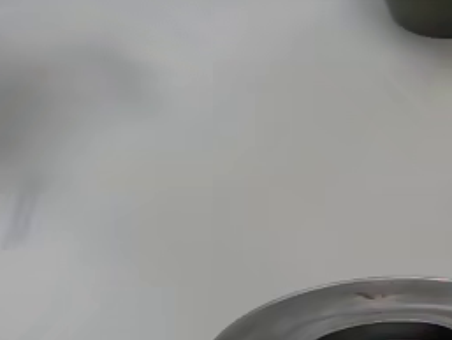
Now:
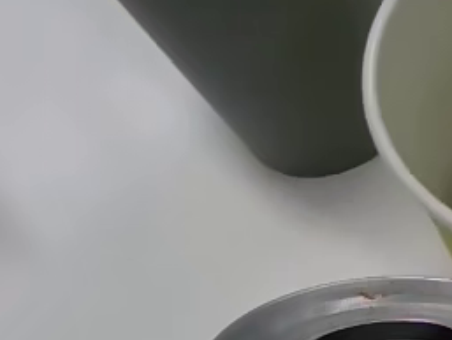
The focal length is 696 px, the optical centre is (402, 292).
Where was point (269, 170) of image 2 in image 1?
[413, 33]
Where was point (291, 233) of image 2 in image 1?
[428, 83]
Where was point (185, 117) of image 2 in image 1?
out of view
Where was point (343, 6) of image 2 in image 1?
out of view
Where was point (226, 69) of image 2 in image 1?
out of view
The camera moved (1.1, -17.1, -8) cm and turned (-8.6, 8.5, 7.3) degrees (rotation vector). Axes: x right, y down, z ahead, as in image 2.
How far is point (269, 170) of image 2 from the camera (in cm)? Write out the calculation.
In image 1: (413, 33)
Lens distortion: small
With the camera's turn undone = (413, 33) rotated by (8.6, -8.5, -7.3) degrees = (263, -91)
Shift in y = -91 − 170 = -261 px
Pixels from centre = -91 − 292 = -383 px
Depth = (focal length × move down − pixels from centre × move ahead) / shift = (696 × (-17.1) − (-383) × (-8)) / (-261) = (-11901.6 − 3064) / (-261) = -14965.6 / (-261) = 57.3 cm
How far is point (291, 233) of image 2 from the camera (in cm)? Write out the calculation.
In image 1: (428, 83)
Lens distortion: small
With the camera's turn undone = (428, 83) rotated by (8.6, -8.5, -7.3) degrees = (287, -34)
Shift in y = -34 − 233 = -267 px
Pixels from centre = -34 − 292 = -326 px
Depth = (focal length × move down − pixels from centre × move ahead) / shift = (696 × (-17.1) − (-326) × (-8)) / (-267) = (-11901.6 − 2608) / (-267) = -14509.6 / (-267) = 54.3 cm
